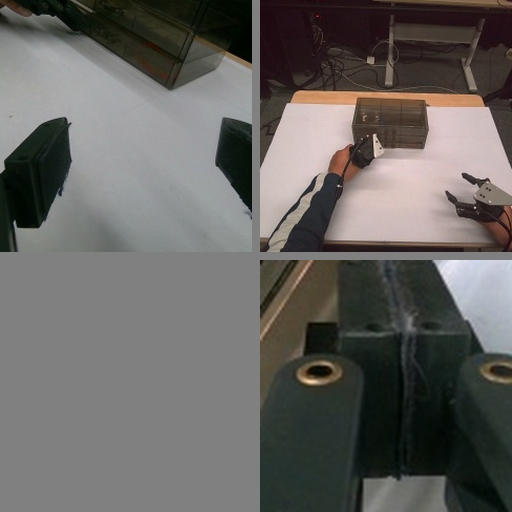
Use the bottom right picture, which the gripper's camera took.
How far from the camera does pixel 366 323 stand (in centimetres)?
7.0

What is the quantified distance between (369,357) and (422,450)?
0.015 meters

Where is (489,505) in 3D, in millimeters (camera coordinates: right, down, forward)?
(12, 14, 67)

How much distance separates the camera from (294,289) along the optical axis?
0.088 metres

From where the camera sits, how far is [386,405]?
0.231ft

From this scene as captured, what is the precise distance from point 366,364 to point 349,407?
0.038 feet

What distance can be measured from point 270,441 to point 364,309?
0.027 metres

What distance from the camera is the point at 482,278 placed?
0.104 m

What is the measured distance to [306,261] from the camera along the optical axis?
0.289 ft

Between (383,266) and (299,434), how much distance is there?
4.3 cm

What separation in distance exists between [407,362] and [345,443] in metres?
0.018

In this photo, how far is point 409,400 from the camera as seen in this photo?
70mm

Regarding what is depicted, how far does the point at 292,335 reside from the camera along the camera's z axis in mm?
88

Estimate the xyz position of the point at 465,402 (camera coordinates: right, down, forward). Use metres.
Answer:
(0.009, 0.002, 0.063)

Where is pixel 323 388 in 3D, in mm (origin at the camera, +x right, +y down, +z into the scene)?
(-7, 0, 61)

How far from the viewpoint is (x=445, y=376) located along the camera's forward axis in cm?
6.9

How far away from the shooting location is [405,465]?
0.245 ft
